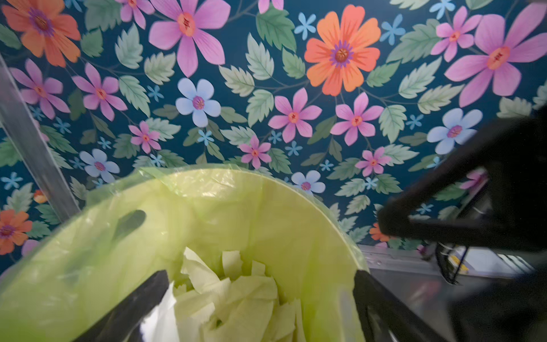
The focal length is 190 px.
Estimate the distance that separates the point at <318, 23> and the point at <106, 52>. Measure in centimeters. 35.4
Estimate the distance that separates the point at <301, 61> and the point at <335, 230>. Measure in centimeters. 26.7
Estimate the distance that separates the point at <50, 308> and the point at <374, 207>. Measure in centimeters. 55.1
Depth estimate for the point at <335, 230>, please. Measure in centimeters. 18.1
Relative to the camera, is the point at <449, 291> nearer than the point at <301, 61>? no
